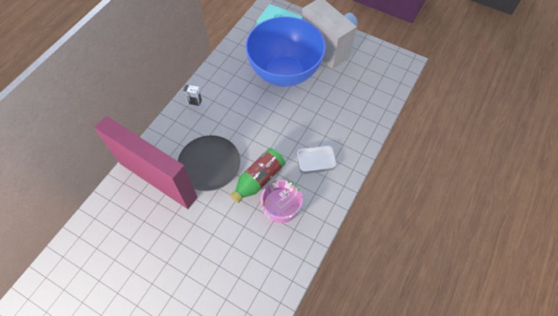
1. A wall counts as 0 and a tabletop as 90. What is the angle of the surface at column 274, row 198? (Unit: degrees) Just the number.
90
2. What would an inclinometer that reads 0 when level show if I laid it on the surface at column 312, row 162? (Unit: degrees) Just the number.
0
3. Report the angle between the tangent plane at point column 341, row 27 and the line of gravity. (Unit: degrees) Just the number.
90
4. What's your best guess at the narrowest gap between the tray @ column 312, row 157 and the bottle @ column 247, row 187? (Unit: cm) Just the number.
3.7
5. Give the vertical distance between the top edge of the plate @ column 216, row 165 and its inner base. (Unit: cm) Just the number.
1.2
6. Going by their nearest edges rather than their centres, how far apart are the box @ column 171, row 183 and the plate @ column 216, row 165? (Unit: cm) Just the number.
0.8
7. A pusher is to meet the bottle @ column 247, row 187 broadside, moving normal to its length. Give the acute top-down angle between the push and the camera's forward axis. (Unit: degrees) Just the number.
49
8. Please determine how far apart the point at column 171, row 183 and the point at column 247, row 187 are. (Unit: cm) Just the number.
18.6
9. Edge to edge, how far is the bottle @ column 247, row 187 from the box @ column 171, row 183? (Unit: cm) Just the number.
8.3
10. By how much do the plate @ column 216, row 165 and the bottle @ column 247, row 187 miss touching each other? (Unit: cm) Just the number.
1.8
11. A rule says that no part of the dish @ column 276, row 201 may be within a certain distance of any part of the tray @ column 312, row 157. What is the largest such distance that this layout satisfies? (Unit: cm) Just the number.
5.5
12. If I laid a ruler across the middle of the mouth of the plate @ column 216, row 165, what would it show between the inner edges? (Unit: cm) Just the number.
15.9
